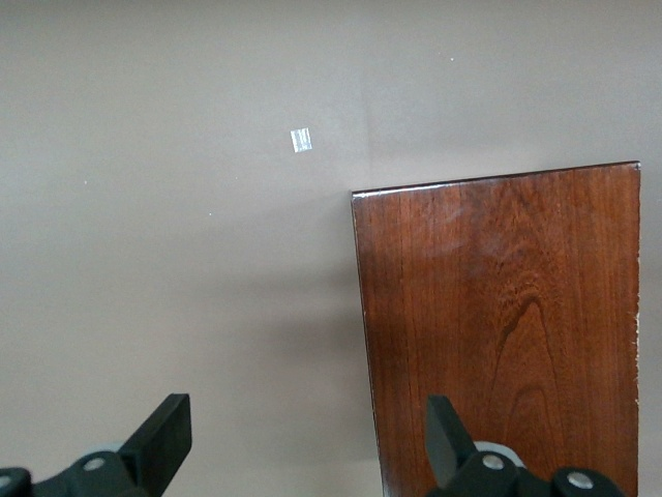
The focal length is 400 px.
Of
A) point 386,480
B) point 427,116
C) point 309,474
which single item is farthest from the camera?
point 309,474

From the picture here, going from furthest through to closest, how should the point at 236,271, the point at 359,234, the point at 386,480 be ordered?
the point at 236,271, the point at 386,480, the point at 359,234

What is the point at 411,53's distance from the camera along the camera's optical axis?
532mm

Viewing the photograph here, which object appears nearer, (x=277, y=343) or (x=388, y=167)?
(x=388, y=167)

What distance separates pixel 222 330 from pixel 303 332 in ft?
0.398

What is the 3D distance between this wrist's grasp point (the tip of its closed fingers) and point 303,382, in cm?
46.9

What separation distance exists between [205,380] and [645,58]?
76.6 cm

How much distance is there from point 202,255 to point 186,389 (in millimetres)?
214

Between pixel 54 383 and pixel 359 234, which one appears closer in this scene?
pixel 359 234

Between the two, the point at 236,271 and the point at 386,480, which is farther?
the point at 236,271

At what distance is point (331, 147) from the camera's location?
0.554 metres

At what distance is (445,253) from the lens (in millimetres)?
364

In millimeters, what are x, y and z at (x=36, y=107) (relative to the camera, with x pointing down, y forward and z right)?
(-202, 551, -412)

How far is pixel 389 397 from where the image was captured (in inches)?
15.25

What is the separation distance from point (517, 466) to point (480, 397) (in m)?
0.311

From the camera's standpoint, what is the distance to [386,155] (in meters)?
0.555

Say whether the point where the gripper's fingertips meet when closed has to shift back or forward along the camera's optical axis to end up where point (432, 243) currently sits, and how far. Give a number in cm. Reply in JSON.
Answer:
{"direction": "forward", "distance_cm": 19.9}

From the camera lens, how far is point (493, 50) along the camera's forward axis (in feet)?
1.738

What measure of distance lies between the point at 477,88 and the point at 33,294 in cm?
70.7

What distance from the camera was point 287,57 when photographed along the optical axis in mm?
535

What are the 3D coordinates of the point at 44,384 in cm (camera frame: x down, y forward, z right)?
(20.5, 61.9, -45.1)

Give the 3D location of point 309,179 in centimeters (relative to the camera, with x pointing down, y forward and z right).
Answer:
(-10.2, 56.2, -3.4)

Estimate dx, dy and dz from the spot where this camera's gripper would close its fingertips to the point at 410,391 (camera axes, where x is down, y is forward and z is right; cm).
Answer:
(7.2, 22.2, 8.4)

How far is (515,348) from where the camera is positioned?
379mm

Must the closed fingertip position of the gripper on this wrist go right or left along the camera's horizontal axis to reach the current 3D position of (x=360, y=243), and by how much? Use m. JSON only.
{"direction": "right", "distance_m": 0.034}

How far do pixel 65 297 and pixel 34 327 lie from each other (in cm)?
7.1

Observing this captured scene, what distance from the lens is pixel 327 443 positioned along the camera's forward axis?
24.76 inches
